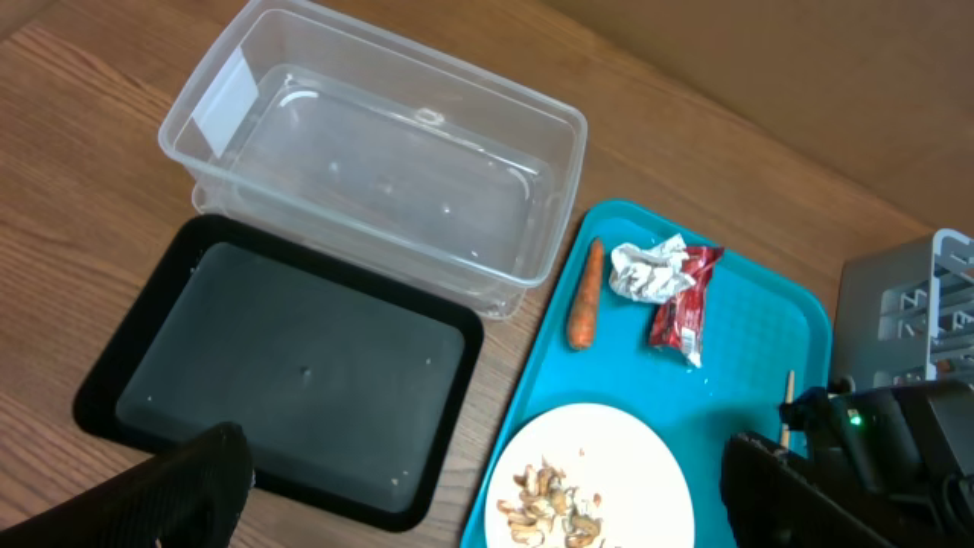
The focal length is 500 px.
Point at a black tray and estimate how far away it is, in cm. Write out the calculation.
Location: (276, 341)
Edge pixels: (127, 315), (454, 422)
Size in pixels = sqrt((454 - 127)**2 + (422 - 315)**2) = 344 px
Actual size ~ 27.4 cm
Distance from the camera = focal length * actual size / size in pixels = 500 * 27.4 / 344 = 39.8 cm
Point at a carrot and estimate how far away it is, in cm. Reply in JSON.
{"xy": [583, 317], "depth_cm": 47.3}
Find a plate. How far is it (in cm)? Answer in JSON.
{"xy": [589, 439], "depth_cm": 45.3}
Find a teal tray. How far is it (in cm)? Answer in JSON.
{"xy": [702, 404], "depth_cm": 49.6}
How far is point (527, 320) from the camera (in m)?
0.486
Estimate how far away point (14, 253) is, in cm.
40.3
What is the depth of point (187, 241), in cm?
41.8
